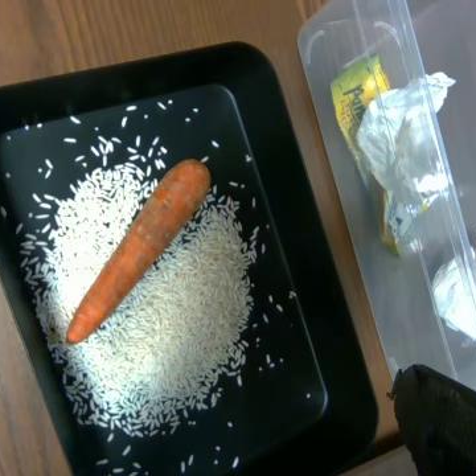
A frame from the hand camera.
From the fingertips, the nearer of the black tray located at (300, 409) and the carrot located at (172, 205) is the carrot.
